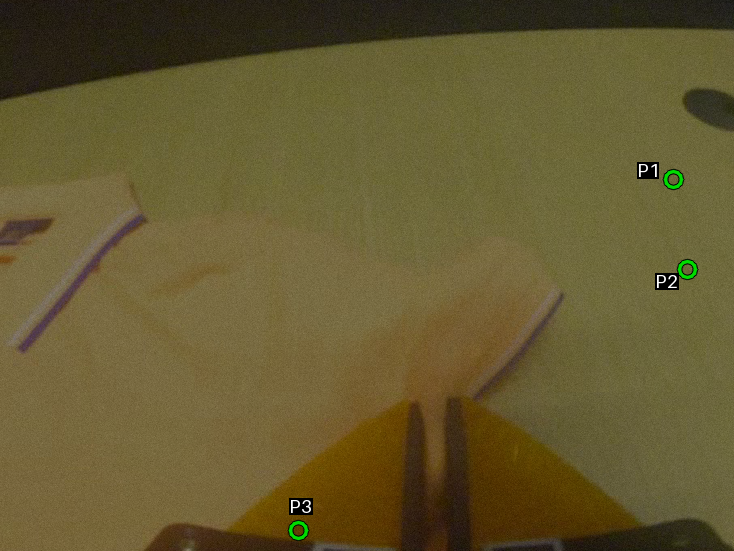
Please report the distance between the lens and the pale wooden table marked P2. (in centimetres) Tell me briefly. It's about 19.7 cm away.
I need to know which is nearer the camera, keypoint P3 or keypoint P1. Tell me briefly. It looks like keypoint P3 is nearer.
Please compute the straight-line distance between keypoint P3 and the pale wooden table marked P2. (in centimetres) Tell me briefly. I get 19.7 cm.
